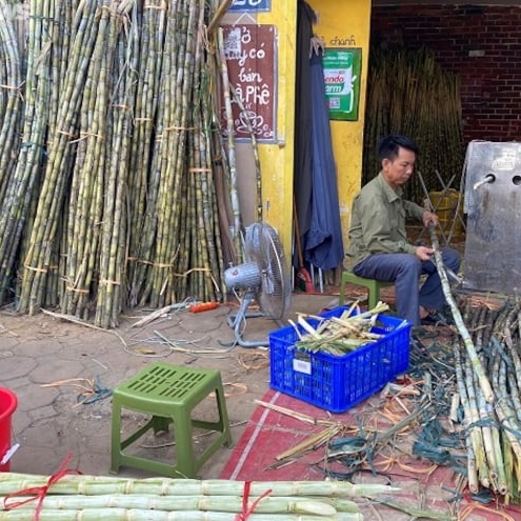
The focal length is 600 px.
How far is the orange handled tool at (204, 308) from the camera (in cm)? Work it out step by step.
Opposite edges: (189, 309), (220, 304)
Actual size across the view ≈ 27.2 cm
Size in the image = √((220 − 189)² + (309 − 304)²) = 31 px
Distance = focal length × actual size / size in the image = 600 × 27.2 / 31 = 526.5 cm
